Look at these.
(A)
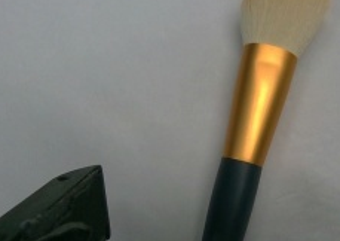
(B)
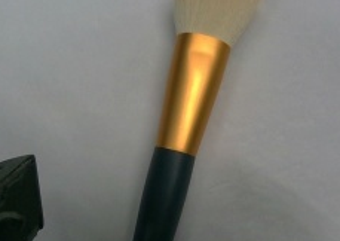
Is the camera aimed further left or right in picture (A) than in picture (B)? Left
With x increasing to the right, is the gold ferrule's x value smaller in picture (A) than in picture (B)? No
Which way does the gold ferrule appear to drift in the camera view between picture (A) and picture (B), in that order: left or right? Left
